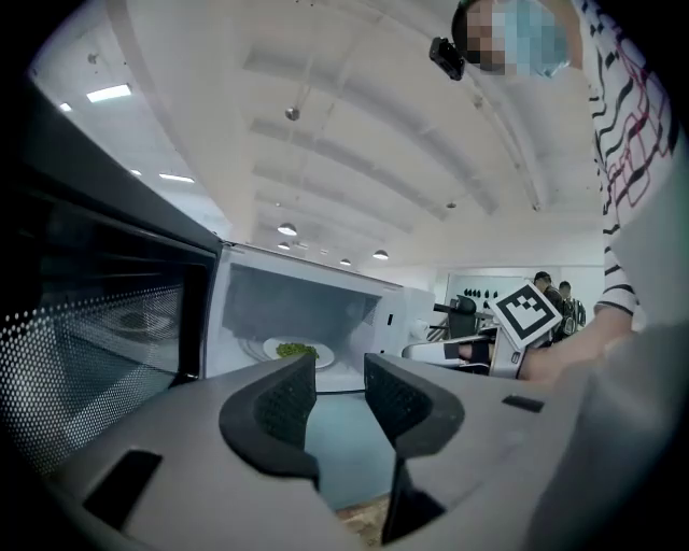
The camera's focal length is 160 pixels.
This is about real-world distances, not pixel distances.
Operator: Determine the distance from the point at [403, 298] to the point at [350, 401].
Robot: 24.1 cm.
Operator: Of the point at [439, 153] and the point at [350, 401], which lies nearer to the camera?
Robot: The point at [350, 401].
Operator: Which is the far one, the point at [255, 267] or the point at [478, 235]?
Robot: The point at [478, 235].
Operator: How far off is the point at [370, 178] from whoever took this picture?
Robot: 343.9 cm.
